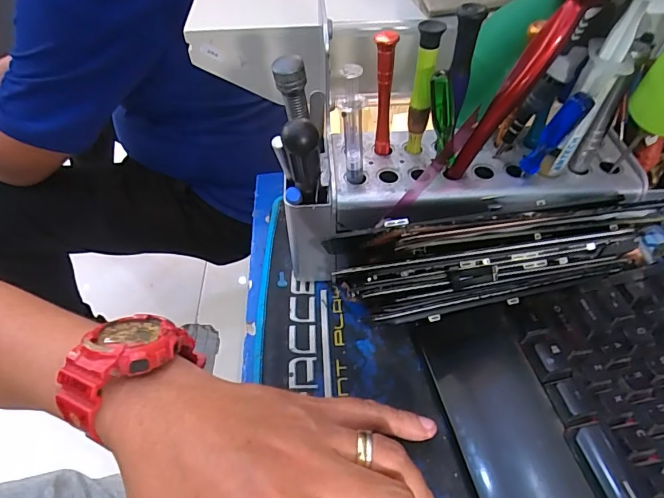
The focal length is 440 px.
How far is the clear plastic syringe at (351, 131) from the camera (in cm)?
25.3
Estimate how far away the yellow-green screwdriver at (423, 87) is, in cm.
27.2
